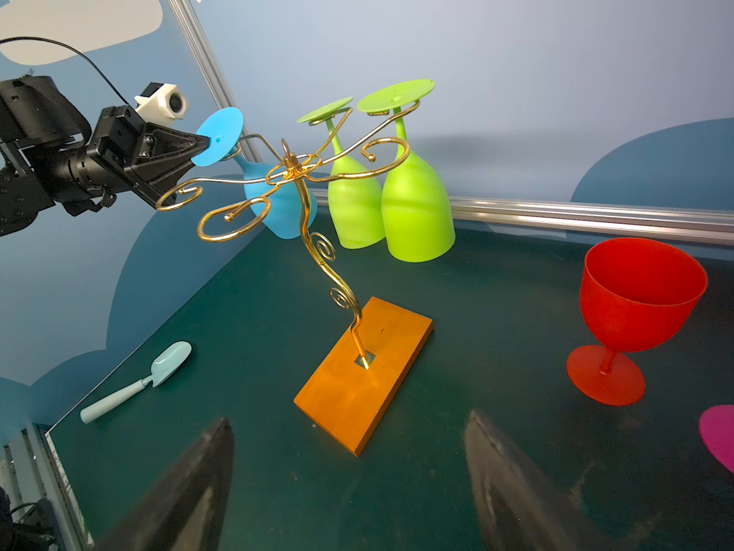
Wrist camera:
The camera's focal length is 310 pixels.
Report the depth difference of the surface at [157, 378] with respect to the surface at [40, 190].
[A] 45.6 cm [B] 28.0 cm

B

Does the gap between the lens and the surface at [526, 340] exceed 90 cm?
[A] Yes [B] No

B

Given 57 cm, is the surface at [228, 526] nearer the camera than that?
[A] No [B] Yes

B

